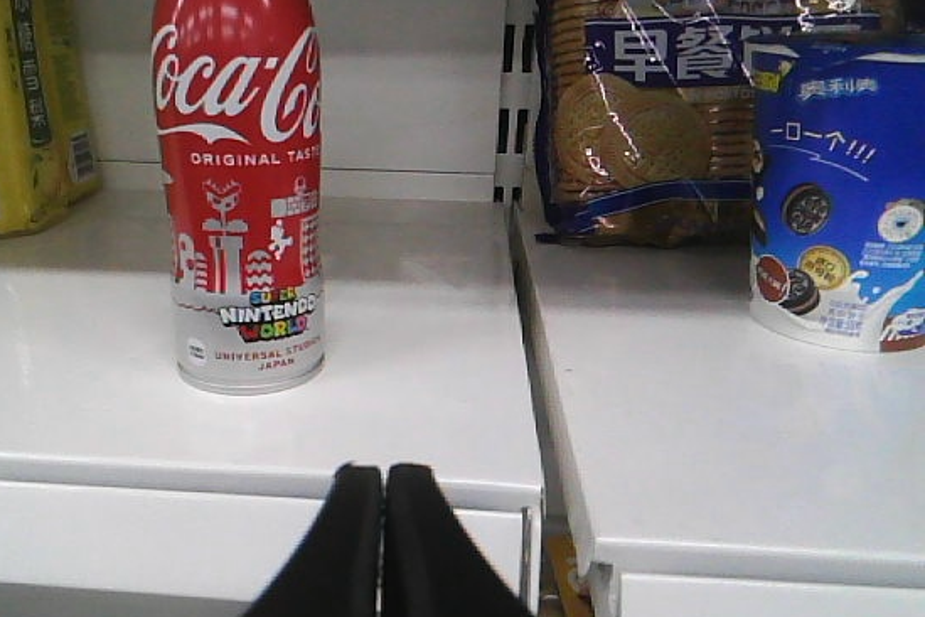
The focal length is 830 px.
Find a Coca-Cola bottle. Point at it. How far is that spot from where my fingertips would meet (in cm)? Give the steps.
Where the fingertips would meet: at (385, 524), depth ≈ 12.0 cm
Coca-Cola bottle: at (238, 81), depth ≈ 24.0 cm
Ahead = object depth − fingertip depth = 24.0 − 12.0 = 12.0 cm
Right of the fingertips ≈ -4.2 cm
Down from the fingertips ≈ -9.8 cm
Total distance = √(ahead² + right² + down²) = √(12.0² + (-4.2)² + (-9.8)²) = 16.1 cm
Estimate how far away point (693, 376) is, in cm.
29.1
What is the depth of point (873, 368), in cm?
29.9
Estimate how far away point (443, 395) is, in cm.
27.9
